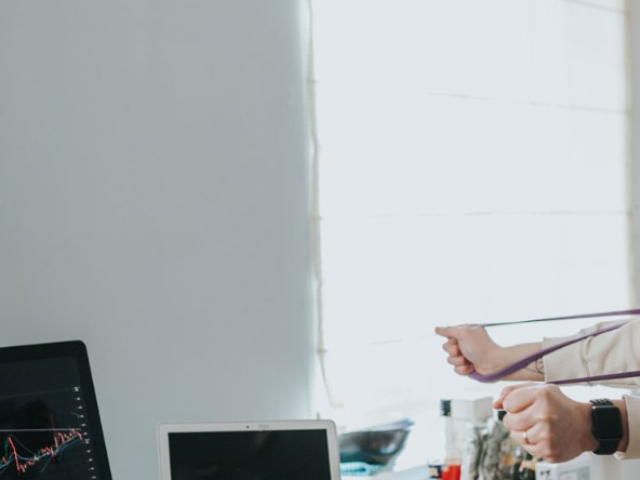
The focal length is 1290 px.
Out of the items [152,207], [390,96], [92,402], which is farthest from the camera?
[390,96]

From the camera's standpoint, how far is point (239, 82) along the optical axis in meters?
2.83

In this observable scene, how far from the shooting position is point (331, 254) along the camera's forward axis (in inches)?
120

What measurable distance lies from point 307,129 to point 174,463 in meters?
0.92

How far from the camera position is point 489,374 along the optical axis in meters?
2.14

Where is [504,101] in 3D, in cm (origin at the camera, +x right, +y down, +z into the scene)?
(51, -38, 361)

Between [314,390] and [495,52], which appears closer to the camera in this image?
[314,390]

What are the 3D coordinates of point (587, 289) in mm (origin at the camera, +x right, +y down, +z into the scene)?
(816, 149, 3905)

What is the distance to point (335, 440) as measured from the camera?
2.44 meters

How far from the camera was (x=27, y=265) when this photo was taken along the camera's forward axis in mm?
2406

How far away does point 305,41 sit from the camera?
117 inches

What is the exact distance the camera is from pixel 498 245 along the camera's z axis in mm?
3567

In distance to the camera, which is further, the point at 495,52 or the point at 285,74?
the point at 495,52

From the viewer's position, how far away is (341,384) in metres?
3.04

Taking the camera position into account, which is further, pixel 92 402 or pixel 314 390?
pixel 314 390

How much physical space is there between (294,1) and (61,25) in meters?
0.64

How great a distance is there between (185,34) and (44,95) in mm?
387

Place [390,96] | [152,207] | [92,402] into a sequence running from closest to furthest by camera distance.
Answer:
[92,402], [152,207], [390,96]

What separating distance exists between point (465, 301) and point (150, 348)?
1.08 meters

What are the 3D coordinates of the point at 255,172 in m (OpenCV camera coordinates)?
(-0.14, -0.15, 2.86)

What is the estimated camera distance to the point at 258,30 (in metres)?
2.87

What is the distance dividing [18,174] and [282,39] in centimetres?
77

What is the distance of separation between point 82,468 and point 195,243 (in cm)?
67
